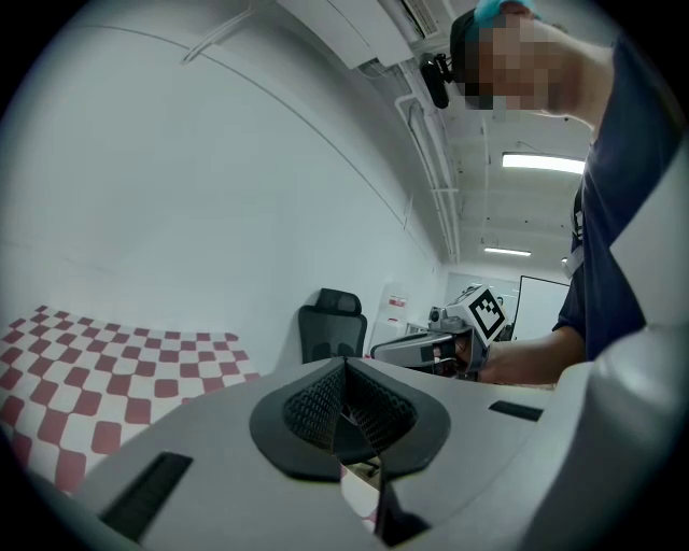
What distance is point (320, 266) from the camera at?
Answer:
About 108.0 cm
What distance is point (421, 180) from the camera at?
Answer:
About 230.3 cm
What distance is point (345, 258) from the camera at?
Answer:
About 124.9 cm
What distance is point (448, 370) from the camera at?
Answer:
About 18.5 cm
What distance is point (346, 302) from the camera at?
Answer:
About 111.9 cm
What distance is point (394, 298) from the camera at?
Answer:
About 165.7 cm
